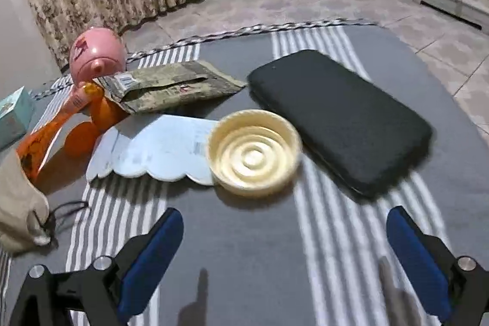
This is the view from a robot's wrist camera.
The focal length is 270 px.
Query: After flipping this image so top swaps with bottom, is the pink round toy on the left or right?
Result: left
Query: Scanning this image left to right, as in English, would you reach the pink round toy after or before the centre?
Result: before
